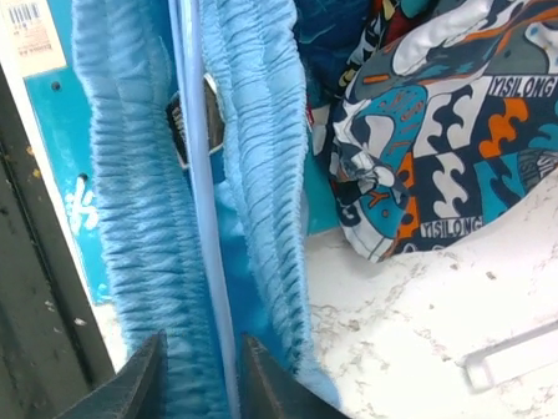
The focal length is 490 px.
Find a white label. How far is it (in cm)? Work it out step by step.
Pixel: (25, 9)
Edge pixels: (12, 37), (55, 25)
Size in the image = √((55 − 12)² + (37 − 25)²) = 45 px
True size ≈ 4.0 cm
Depth = focal length × true size ÷ size in the image = 490 × 4.0 ÷ 45 = 43.6 cm
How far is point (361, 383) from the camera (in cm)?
47.2
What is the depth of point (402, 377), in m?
0.48
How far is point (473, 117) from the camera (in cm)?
41.6
